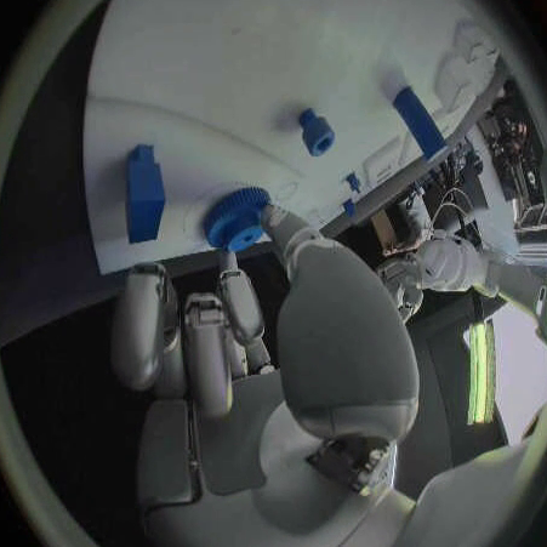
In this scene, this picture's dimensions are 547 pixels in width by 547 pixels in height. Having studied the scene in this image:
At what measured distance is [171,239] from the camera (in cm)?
11.6

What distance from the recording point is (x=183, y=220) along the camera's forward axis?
0.105 m

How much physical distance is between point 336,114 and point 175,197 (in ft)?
0.331

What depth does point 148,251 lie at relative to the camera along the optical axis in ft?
0.358

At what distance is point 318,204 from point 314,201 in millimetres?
18

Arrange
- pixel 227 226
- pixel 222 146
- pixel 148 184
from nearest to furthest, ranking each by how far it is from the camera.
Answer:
pixel 148 184 → pixel 222 146 → pixel 227 226

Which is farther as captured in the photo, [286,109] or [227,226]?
[227,226]

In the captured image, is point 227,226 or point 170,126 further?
point 227,226

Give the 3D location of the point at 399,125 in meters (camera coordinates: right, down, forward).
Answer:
(0.132, -0.126, 0.115)

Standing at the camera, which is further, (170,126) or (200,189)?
(200,189)

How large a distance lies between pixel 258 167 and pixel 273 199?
0.050 m

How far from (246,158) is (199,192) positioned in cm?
3.4

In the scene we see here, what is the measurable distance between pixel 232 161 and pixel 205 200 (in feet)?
0.098

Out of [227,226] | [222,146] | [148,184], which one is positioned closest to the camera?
[148,184]

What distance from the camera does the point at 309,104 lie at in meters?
0.062

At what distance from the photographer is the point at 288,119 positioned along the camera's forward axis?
0.218 feet

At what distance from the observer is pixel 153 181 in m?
0.047

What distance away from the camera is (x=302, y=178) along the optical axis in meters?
0.140

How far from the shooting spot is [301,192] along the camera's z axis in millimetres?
165

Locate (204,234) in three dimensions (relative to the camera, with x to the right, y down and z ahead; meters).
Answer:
(-0.061, -0.028, 0.137)

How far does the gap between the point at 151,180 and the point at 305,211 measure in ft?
0.672

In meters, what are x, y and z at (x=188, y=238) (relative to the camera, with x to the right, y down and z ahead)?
(-0.072, -0.024, 0.127)

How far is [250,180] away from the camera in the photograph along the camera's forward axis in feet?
0.356
